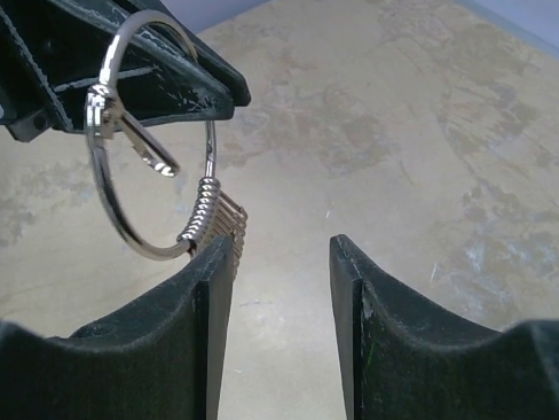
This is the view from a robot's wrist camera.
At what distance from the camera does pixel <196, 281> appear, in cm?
Close to 10.2 centimeters.

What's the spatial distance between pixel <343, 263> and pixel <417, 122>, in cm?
Estimated: 41.3 centimeters.

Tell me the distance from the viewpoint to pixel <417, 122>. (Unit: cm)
Looks like 49.0 centimeters.

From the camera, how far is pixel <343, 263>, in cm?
I'd estimate 11.6 centimeters.

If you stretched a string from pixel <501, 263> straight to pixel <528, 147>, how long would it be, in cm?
They're about 13.8 centimeters apart.

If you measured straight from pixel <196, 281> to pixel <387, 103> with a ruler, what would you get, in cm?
Just about 46.3 centimeters.

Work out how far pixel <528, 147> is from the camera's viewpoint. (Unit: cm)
About 43.9 centimeters from the camera.

